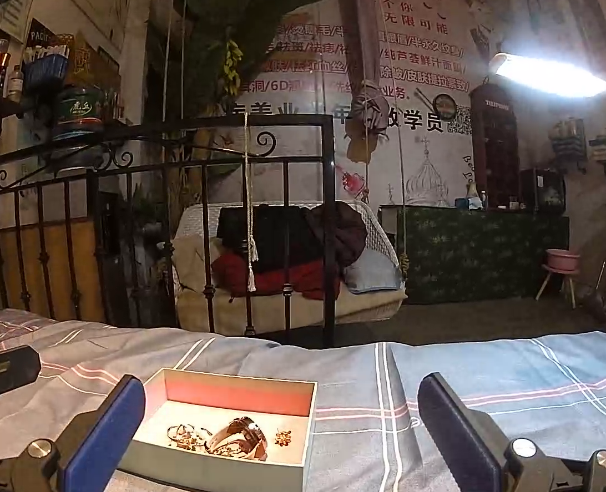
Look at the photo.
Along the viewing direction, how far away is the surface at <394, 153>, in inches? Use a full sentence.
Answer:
The surface at <394, 153> has a depth from the camera of 108.0 inches.
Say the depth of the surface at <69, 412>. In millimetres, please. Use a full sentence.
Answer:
The depth of the surface at <69, 412> is 313 millimetres.
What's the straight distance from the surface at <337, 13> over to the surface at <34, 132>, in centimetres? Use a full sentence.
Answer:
The distance of the surface at <337, 13> from the surface at <34, 132> is about 259.8 centimetres.
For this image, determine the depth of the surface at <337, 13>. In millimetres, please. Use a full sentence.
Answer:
The estimated depth of the surface at <337, 13> from the camera is 2558 millimetres.
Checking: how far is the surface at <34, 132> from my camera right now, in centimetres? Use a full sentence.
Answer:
The surface at <34, 132> is at a depth of 118.9 centimetres.
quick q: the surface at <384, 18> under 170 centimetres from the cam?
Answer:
No.
